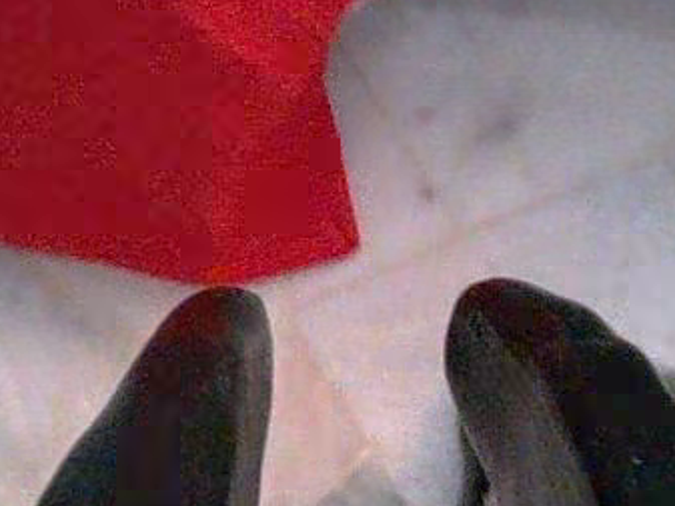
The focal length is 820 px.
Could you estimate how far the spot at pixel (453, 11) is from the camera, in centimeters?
Around 61.6 centimeters.
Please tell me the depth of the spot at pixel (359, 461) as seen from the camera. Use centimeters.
Around 61.3 centimeters.
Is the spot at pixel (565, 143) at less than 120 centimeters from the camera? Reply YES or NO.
YES.
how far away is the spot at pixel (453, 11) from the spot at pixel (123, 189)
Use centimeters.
Around 30.0 centimeters.
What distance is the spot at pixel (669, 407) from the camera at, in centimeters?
Around 6.9 centimeters.
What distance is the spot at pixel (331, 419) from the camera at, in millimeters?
Around 615 millimeters.
